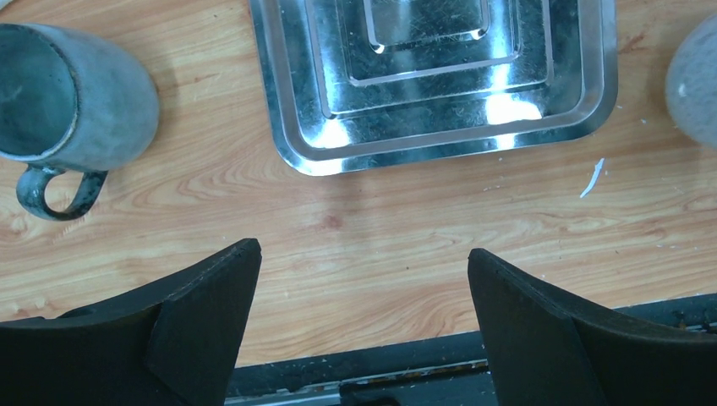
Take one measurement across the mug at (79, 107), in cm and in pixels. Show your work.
Real span ≈ 12.9 cm
Edge pixels: (79, 31), (79, 216)
Span in pixels = 216 − 31 = 185 px
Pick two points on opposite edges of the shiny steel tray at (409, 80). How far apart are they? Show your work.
Real span ≈ 26.1 cm
Edge pixels: (265, 87), (616, 87)
Span in pixels = 616 − 265 = 351 px
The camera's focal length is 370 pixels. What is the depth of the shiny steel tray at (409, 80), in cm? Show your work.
Depth = focal length × real span / span in pixels = 370 × 26.1 / 351 = 27.5 cm
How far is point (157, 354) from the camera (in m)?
0.077
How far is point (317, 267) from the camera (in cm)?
31.0
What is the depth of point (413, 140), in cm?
28.6
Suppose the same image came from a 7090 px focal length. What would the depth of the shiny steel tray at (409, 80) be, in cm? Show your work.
Depth = focal length × real span / span in pixels = 7090 × 26.1 / 351 = 527.2 cm
